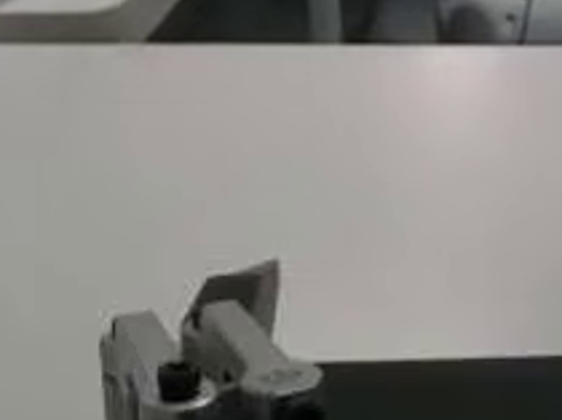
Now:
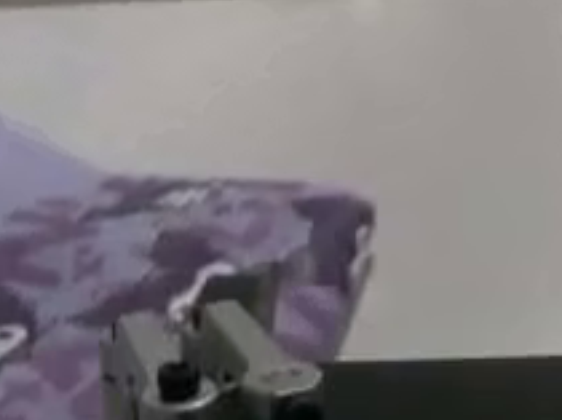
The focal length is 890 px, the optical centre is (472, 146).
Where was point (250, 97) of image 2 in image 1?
out of view
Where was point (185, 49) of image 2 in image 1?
out of view
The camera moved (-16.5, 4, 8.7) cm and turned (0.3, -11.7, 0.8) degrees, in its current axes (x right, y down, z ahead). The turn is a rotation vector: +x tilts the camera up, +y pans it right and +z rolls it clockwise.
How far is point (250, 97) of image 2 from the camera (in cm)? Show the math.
Same point in image 1: out of view, so can't triangulate
Depth by eye ≈ 45.7 cm
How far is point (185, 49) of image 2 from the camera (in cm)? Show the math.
Same point in image 1: out of view, so can't triangulate
Depth by eye ≈ 53.3 cm
